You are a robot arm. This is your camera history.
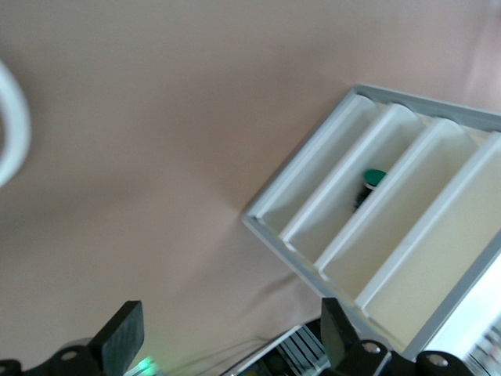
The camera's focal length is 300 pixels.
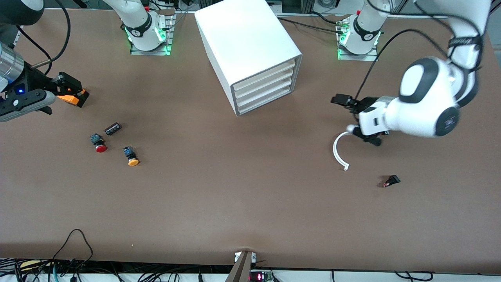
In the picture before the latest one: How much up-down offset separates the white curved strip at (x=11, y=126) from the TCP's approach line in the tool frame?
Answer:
up 11.0 centimetres
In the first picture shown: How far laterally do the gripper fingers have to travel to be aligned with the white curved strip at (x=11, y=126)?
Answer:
left 20.1 centimetres
